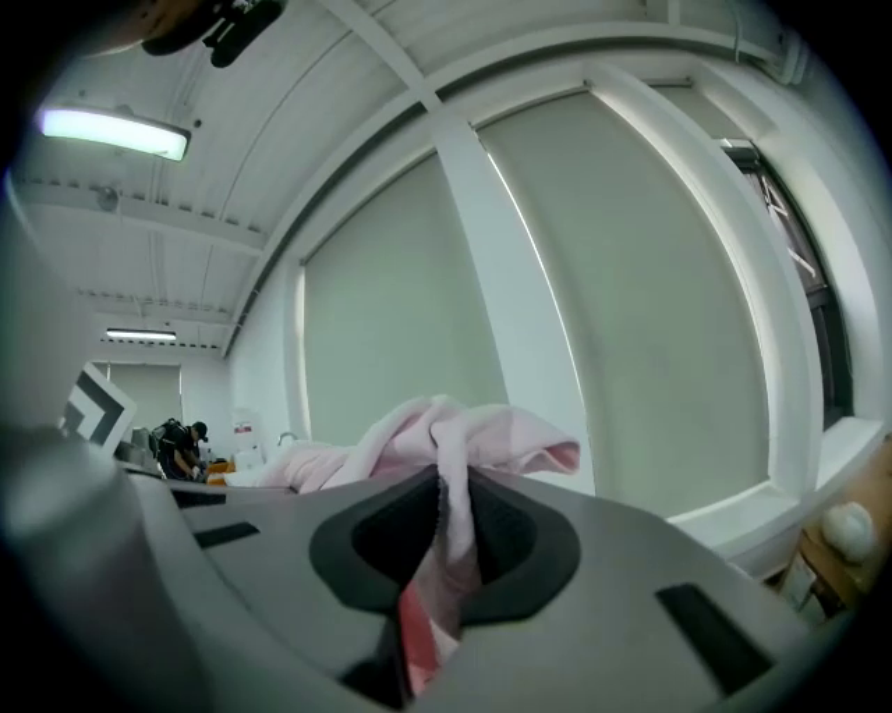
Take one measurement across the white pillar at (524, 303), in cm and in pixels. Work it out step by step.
Actual size ≈ 22.1 cm
Endpoints: (486, 315), (553, 295)
Size in pixels = √((553 - 486)² + (315 - 295)²) = 70 px
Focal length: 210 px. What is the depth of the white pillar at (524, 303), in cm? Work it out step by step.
Distance from the camera = focal length × actual size / size in pixels = 210 × 22.1 / 70 = 66.3 cm
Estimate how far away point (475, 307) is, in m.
0.859
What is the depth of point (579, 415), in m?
0.529
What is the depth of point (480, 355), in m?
0.841
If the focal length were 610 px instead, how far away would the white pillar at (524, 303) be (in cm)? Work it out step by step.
Distance from the camera = focal length × actual size / size in pixels = 610 × 22.1 / 70 = 192.6 cm
